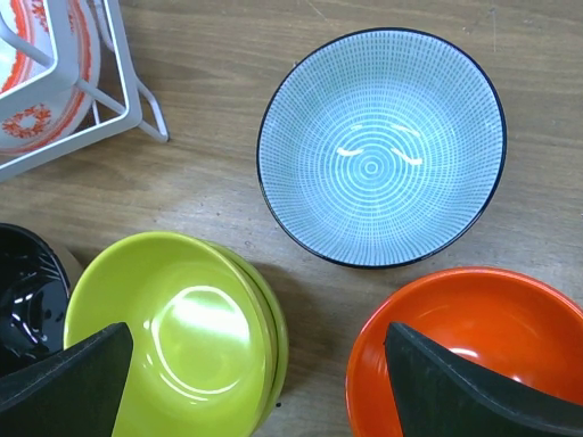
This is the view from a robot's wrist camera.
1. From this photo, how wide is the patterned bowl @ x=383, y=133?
Roughly 11.1 cm.
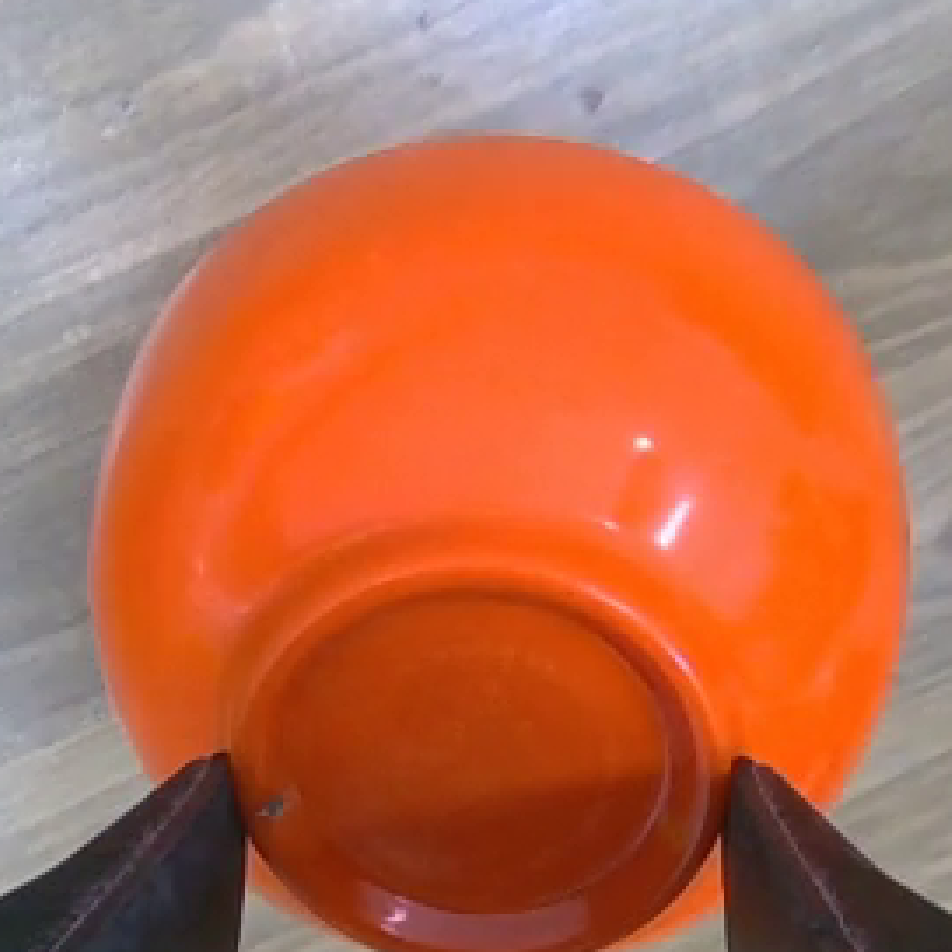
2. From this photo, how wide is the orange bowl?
Roughly 8.6 cm.
